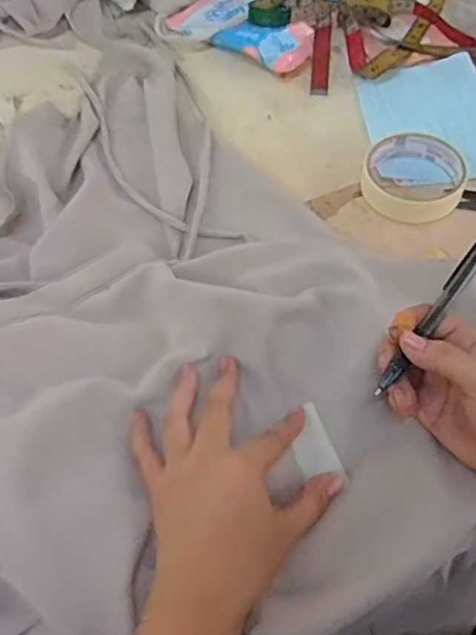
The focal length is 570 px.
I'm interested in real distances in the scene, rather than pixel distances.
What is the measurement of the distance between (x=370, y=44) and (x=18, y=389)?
1.625 ft

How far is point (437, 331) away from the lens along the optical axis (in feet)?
1.18

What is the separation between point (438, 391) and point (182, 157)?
30.4cm

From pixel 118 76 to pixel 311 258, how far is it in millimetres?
305

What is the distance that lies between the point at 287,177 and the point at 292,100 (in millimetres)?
103

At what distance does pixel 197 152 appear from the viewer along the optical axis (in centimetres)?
51.9

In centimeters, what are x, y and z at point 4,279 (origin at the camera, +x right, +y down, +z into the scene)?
(-18.6, -3.1, 44.8)

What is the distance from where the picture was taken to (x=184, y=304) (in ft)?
1.28

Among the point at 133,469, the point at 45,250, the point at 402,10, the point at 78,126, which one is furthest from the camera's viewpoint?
the point at 402,10

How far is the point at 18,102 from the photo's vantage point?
0.58 m

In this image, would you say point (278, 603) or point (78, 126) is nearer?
point (278, 603)

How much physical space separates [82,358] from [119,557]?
0.415 ft

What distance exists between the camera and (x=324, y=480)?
0.36 meters

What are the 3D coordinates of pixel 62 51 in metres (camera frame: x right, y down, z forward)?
(-0.196, -0.297, 0.616)

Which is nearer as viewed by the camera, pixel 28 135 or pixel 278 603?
pixel 278 603

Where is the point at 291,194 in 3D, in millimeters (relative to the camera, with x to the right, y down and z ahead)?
(47, -109, 493)

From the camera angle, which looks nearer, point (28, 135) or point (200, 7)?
point (28, 135)

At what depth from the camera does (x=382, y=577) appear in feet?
1.09

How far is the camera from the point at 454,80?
21.55 inches

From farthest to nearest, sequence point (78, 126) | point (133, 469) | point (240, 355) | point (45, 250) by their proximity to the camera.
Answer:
point (78, 126), point (45, 250), point (240, 355), point (133, 469)

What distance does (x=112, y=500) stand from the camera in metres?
0.34

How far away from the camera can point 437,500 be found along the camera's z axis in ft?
1.14

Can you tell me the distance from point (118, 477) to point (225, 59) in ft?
1.48
